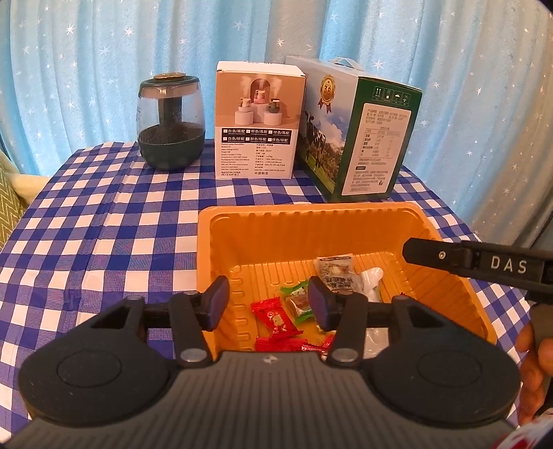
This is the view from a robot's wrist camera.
| the orange plastic tray near (346, 221) depth estimate | 28.6 centimeters |
| depth reading for point (289, 228) | 27.5 centimeters |
| the green candy near (297, 297) range from camera | 24.6 centimeters |
| more distant of the checked tablecloth near (104, 225) / the grey printed packet near (334, 268) | The checked tablecloth |
